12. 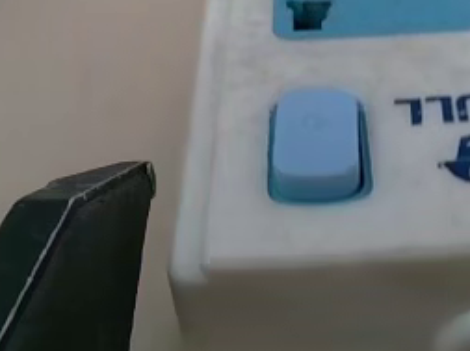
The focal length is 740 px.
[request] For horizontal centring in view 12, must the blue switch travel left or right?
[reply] left
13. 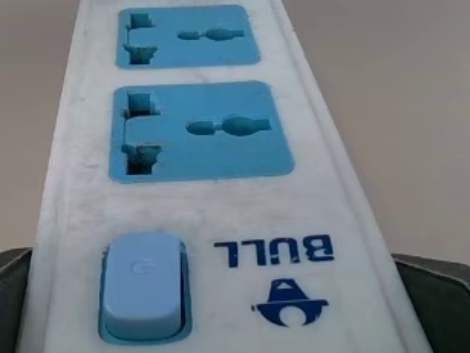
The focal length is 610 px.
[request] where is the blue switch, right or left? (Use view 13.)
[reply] left
